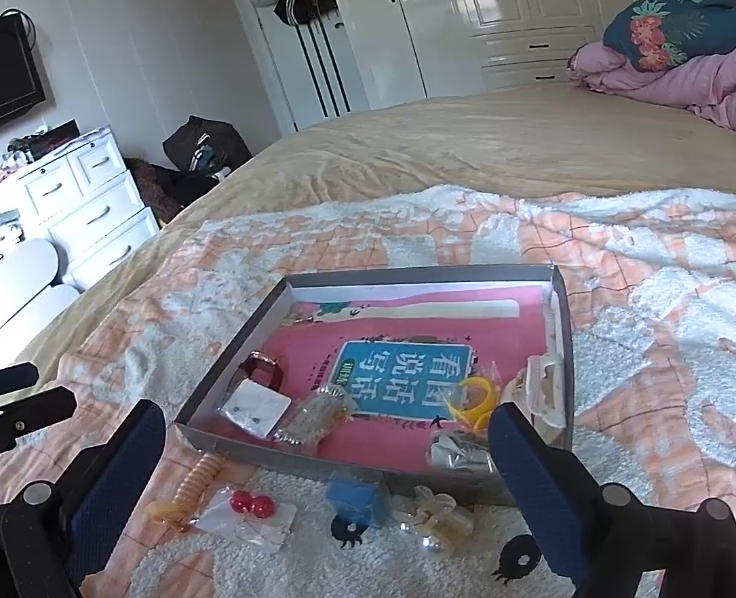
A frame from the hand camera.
(1) Please tell me the depth of the blue cube near (355, 495) as seen from the camera.
Solution: Around 230 mm.
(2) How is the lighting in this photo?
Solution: Soft indoor daylight, slightly dim
(3) Is point (654, 455) nearer than 400 mm to the camera or not?
Solution: Yes.
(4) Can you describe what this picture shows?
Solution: A gripper is reaching over a bed where a shallow open box holds a pink book and small packaged items, with more small items lying in front of it and white drawers in the background.
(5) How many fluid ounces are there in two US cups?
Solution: There are 16 US fluid ounces in two US cups.
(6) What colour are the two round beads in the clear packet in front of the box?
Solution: The two round beads are red.
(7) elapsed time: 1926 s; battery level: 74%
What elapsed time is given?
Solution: The elapsed time given is 1926 s.
